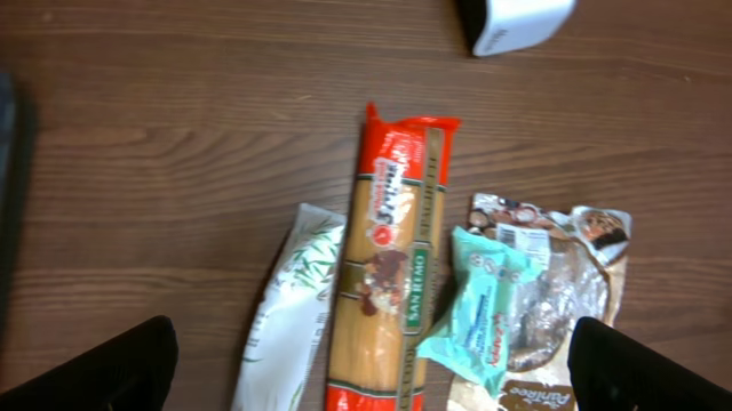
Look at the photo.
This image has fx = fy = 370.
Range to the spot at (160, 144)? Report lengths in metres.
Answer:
around 0.329 m
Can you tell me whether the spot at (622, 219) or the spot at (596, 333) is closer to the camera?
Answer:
the spot at (596, 333)
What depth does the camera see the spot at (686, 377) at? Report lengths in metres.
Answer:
around 0.063 m
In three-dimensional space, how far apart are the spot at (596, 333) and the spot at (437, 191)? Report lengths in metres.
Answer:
around 0.255 m
